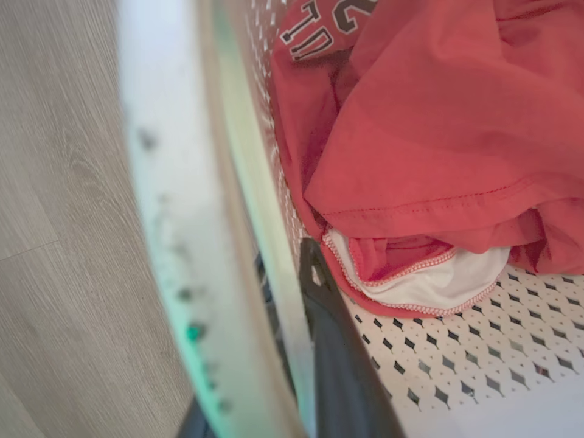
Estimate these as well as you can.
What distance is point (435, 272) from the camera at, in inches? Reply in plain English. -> Maybe 6.0 in.
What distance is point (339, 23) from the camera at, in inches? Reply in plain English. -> Maybe 4.8 in.
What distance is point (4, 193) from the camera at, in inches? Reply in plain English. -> Maybe 14.8 in.
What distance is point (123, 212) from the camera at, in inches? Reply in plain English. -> Maybe 15.3 in.
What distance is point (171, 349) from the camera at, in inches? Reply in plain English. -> Maybe 17.0 in.
